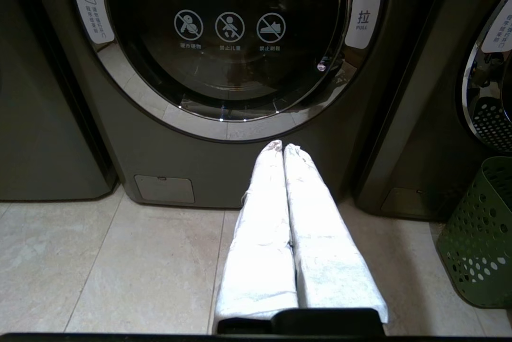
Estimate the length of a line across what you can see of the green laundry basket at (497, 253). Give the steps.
Actual size ≈ 35.6 cm
Edges: (497, 156), (497, 307)
Size in the image = 307 - 156 = 151 px
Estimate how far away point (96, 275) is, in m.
0.808
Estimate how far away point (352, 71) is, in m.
0.614
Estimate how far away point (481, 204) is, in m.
0.670
